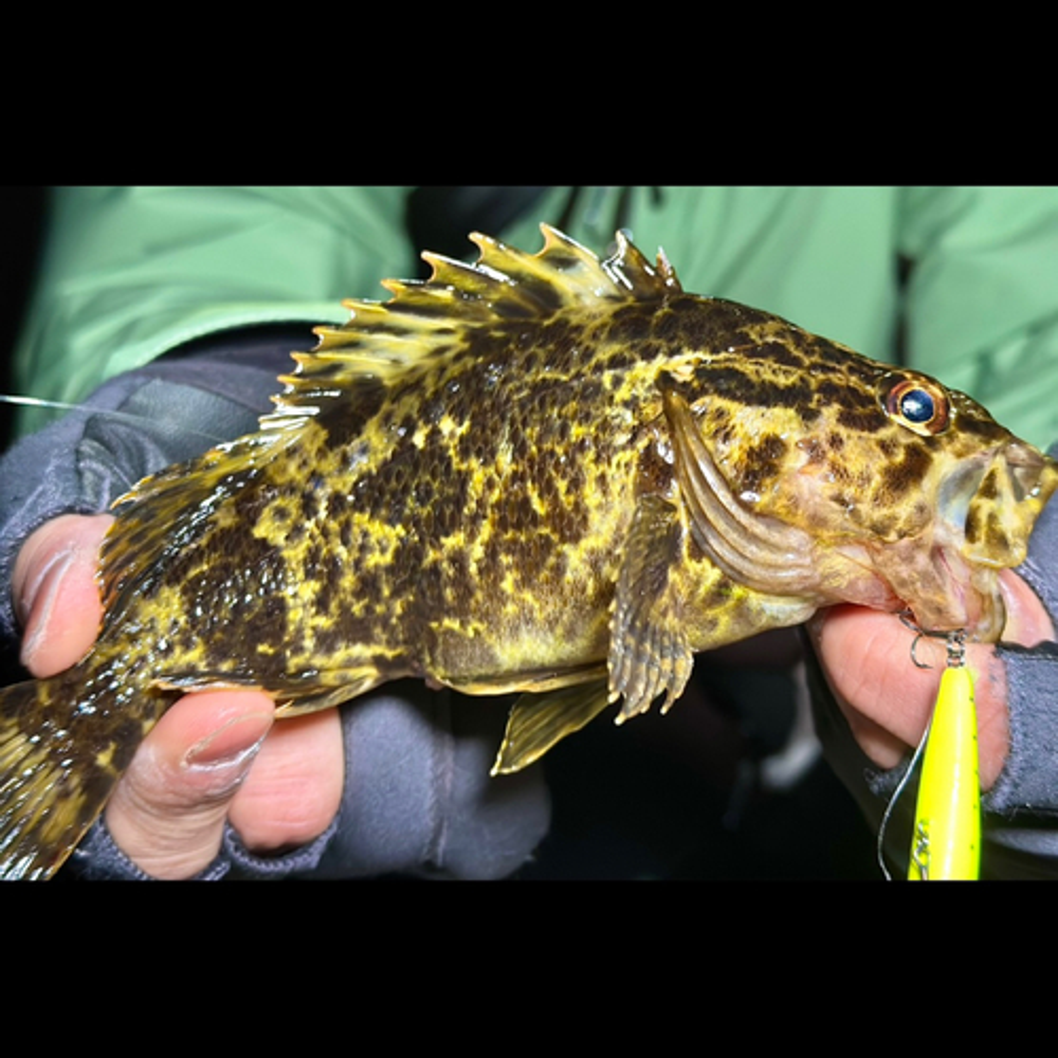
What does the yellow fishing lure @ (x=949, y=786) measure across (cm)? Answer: 1.1 centimeters
